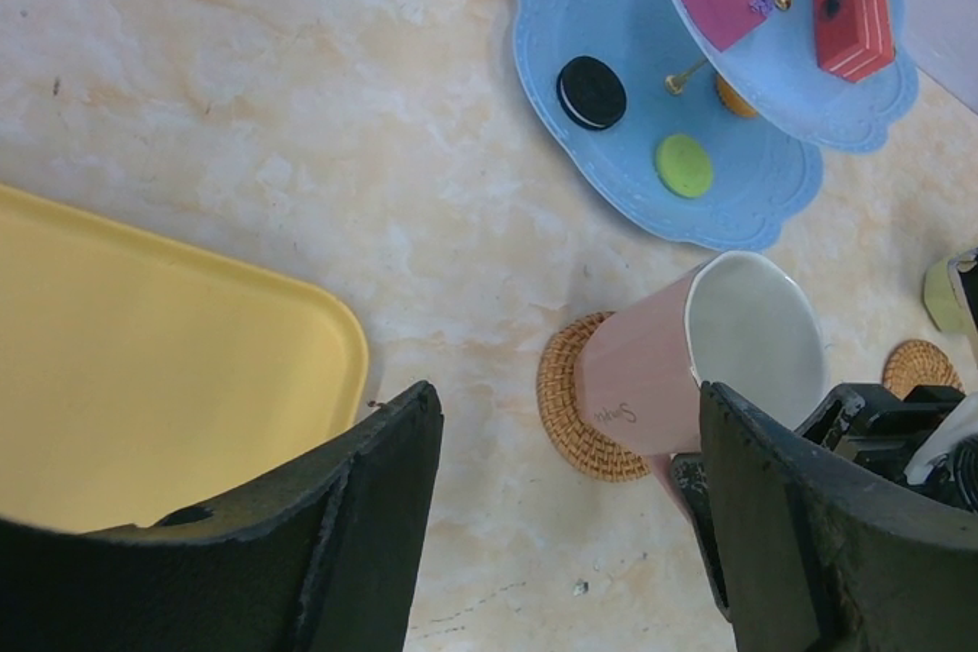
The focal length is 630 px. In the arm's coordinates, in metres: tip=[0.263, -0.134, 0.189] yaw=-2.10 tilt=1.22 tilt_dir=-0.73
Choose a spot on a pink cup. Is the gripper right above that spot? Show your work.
Pink cup: at (723, 328)
Going straight down, the gripper lands at: (391, 454)
Error right in the picture ≈ 0.135 m
Error up in the picture ≈ 0.060 m
Picture right, in the arm's axes = (cos(yaw), sin(yaw)) = (cos(-2.10), sin(-2.10)) = (-0.505, -0.863)
Picture up, in the arm's axes = (-sin(yaw), cos(yaw)) = (0.863, -0.505)
Move = error right * picture right + error up * picture up = 0.135 * (-0.505, -0.863) + 0.060 * (0.863, -0.505) = (-0.016, -0.147) m
New position = tip + move = (0.263, -0.134) + (-0.016, -0.147) = (0.247, -0.281) m
Length of the move = sqrt((-0.016)^2 + (-0.147)^2) = 0.148 m
Lined up (within 0.02 m)? 0.148 >= 0.02, so no
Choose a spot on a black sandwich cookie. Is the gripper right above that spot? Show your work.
Black sandwich cookie: at (587, 86)
Going straight down, the gripper lands at: (391, 454)
Error right in the picture ≈ 0.096 m
Error up in the picture ≈ 0.226 m
Picture right, in the arm's axes = (cos(yaw), sin(yaw)) = (cos(-2.10), sin(-2.10)) = (-0.505, -0.863)
Picture up, in the arm's axes = (-sin(yaw), cos(yaw)) = (0.863, -0.505)
Move = error right * picture right + error up * picture up = 0.096 * (-0.505, -0.863) + 0.226 * (0.863, -0.505) = (0.147, -0.197) m
New position = tip + move = (0.263, -0.134) + (0.147, -0.197) = (0.410, -0.331) m
Length of the move = sqrt(0.147^2 + (-0.197)^2) = 0.246 m
Lined up (within 0.02 m)? 0.246 >= 0.02, so no
